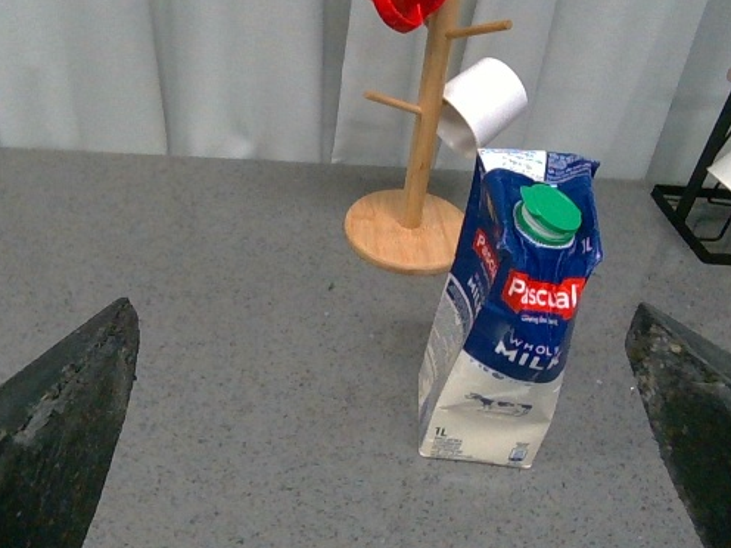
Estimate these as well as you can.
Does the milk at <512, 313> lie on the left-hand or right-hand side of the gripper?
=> right
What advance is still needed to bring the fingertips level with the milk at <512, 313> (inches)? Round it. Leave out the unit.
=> 6
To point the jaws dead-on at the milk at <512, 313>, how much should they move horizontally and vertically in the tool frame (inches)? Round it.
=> 3 to the right; 5 down
